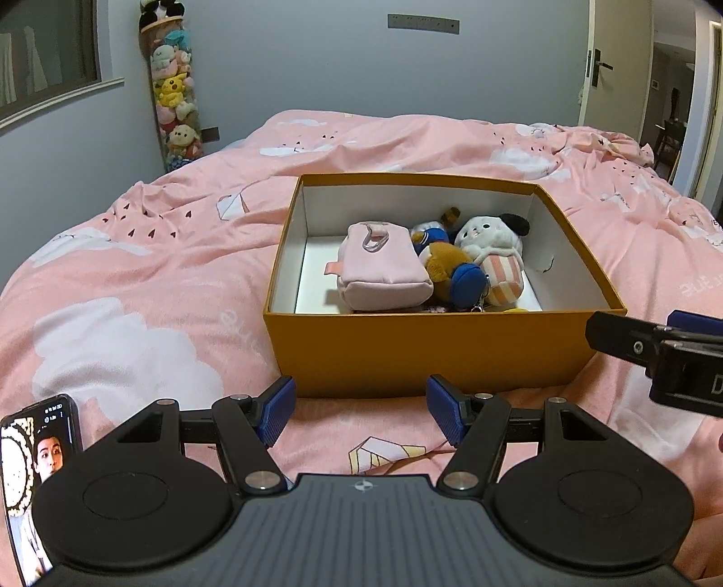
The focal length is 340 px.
Q: How far does the camera sit from the point at (396, 89)?
A: 4.8 feet.
Q: Depth reading at the point at (562, 268)?
A: 1.0 feet.
Q: What margin of depth does the point at (504, 92) have over the point at (208, 48)?
A: 0.8 feet.
Q: So how far is the point at (566, 150) from the point at (450, 77)?
A: 3.3 feet.
Q: Given 10 feet, is the point at (450, 77) nearer the camera than that?
A: Yes.
Q: Which of the point at (566, 150) and the point at (617, 282) is at the greater distance from the camera?
A: The point at (566, 150).
Q: dist the point at (617, 282) to the point at (208, 48)?
A: 6.3 feet.
